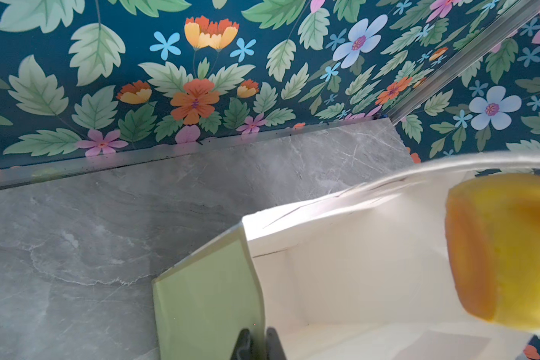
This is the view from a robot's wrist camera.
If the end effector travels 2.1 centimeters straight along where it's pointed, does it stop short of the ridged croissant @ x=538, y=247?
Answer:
No.
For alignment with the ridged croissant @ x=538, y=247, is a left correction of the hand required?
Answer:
No.
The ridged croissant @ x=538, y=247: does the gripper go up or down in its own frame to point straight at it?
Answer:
Up.
